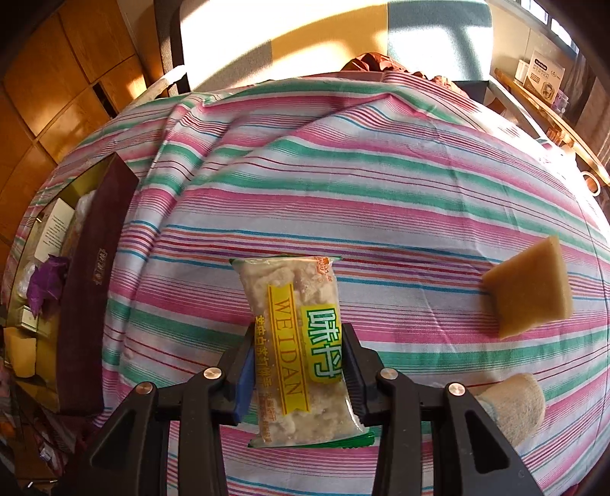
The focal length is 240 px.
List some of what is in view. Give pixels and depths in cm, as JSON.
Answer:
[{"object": "striped cloth", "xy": [381, 191], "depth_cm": 18.7}, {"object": "glossy snack pack", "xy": [297, 336], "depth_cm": 10.1}]

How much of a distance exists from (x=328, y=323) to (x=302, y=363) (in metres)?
0.021

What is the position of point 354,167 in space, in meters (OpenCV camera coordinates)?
(0.050, -0.092, 0.199)

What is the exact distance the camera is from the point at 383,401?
0.068 metres

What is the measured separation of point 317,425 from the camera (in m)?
0.088

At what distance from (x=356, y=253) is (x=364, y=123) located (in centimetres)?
16.6

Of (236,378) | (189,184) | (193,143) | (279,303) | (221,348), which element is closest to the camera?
(236,378)

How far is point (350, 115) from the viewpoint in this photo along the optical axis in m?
0.212

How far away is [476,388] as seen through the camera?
11.5 cm

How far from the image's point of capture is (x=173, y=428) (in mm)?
118

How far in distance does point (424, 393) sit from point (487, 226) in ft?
0.609

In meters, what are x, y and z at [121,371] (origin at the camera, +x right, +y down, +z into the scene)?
(-0.143, 0.084, 0.134)

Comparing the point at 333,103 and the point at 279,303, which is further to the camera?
the point at 333,103

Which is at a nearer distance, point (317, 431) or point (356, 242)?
point (317, 431)

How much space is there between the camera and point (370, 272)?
0.520ft

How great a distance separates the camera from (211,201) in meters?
0.189

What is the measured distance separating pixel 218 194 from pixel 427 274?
18.4 centimetres

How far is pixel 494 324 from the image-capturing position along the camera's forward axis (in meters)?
0.132
